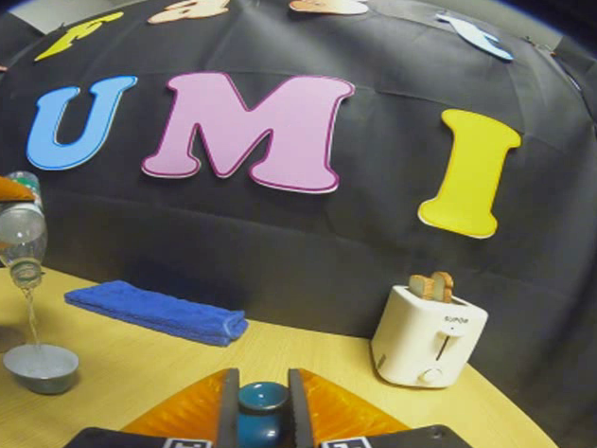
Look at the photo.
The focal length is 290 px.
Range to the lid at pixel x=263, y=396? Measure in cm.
Around 10 cm.
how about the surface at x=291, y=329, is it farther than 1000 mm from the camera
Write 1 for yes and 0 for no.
0
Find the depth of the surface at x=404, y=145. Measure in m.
That's 0.48 m.
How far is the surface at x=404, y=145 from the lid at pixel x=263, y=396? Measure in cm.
Best guess: 51 cm.
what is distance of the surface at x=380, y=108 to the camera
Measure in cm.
I'd estimate 48 cm.
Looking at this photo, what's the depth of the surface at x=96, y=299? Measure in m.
It's roughly 0.41 m from the lens.
